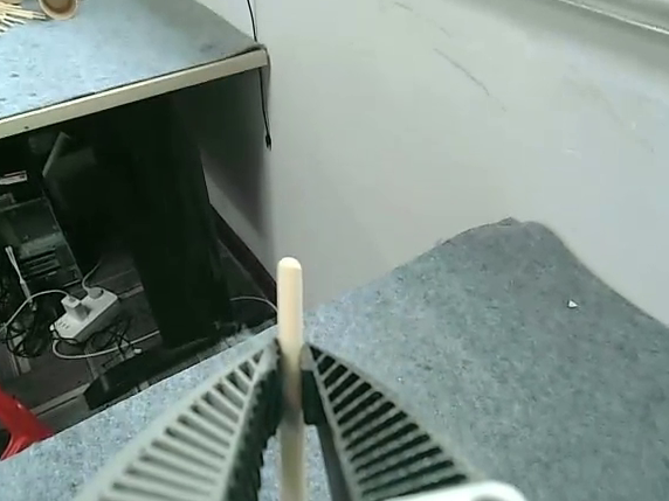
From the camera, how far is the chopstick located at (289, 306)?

Roughly 12.9 cm.

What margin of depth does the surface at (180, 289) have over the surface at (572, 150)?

It's 61.3 cm deeper.

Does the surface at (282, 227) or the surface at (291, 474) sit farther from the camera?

The more distant is the surface at (282, 227).

